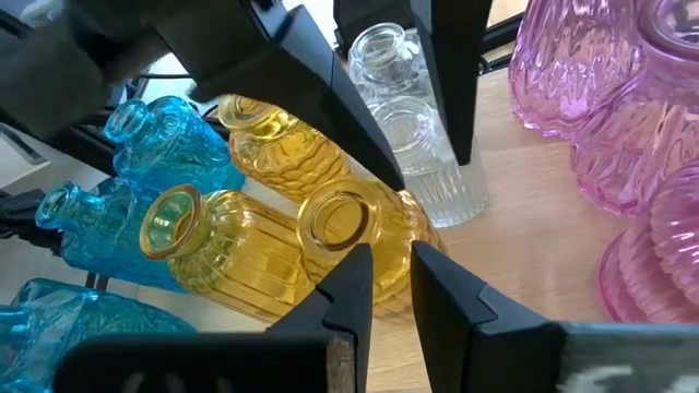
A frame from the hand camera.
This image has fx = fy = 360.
Prompt: What left-right and up-down translation of the end effector aligns it with the pink ribbed vase near (649, 271), leaving depth alone? No need to be exact. Spell it out.
Response: Right by nine centimetres / down by one centimetre.

Prompt: I need the distance between the fingertips and the yellow vase near (222, 236). No need to be exact. Spell it out.
Response: Nine centimetres.

Prompt: Camera view: the amber vase near (353, 213) left or right of the gripper?
Response: Left.

Prompt: How far is the amber vase near (353, 213) beyond where the jaws currently end, along the gripper axis? No need to be exact. Spell it out.
Response: Four centimetres.

Prompt: What's the camera's distance to the pink ribbed vase near (649, 271)? No need to be exact. Spell it out.
Response: Twelve centimetres.

